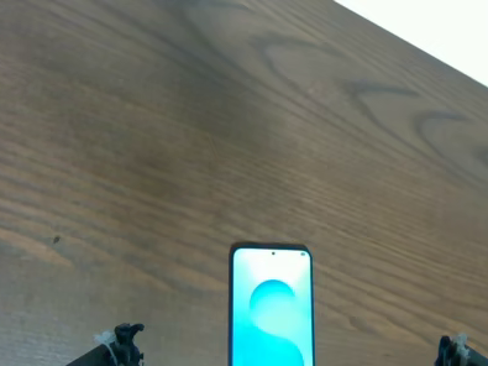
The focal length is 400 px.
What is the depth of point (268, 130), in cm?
38.1
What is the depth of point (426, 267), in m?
0.43
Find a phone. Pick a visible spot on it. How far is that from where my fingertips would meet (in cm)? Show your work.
Where the fingertips would meet: pixel (287, 365), depth ≈ 9.5 cm
Phone: pixel (272, 327), depth ≈ 33.8 cm
Ahead = object depth - fingertip depth = 33.8 - 9.5 = 24.3 cm
Right of the fingertips ≈ -1.5 cm
Down from the fingertips ≈ 5.4 cm
Total distance = √(ahead² + right² + down²) = √(24.3² + (-1.5)² + 5.4²) = 24.9 cm
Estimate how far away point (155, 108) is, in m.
0.34
